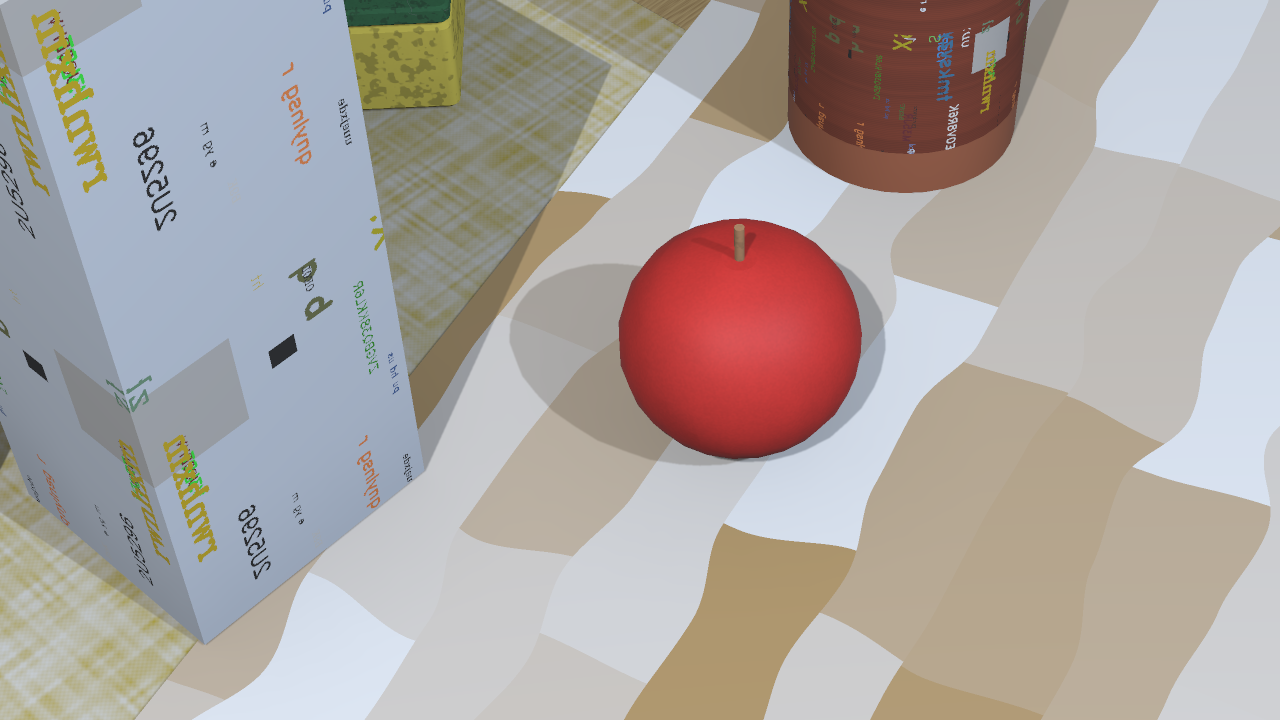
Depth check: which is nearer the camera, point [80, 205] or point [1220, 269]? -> point [80, 205]
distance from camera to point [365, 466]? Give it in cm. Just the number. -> 51.6
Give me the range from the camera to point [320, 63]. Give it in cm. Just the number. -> 43.2
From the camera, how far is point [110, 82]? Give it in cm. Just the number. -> 39.1
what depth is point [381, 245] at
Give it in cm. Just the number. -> 47.7
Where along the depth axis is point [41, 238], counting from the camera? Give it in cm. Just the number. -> 41.7
